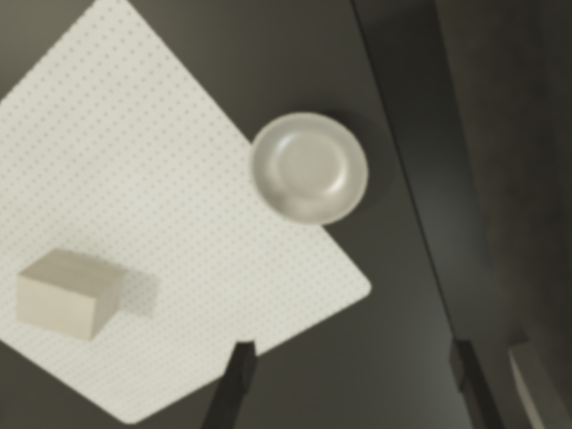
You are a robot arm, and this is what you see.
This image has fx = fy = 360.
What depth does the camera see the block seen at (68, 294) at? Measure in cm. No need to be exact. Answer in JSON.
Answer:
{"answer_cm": 33}
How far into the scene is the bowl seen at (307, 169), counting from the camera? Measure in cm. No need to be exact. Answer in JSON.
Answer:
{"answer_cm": 27}
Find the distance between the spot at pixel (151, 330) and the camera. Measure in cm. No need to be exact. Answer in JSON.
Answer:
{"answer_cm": 39}
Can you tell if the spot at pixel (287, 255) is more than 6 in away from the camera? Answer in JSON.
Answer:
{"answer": true}
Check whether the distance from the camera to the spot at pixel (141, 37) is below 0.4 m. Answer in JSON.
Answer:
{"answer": true}
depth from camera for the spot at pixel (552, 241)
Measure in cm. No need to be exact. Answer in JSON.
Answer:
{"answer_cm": 56}
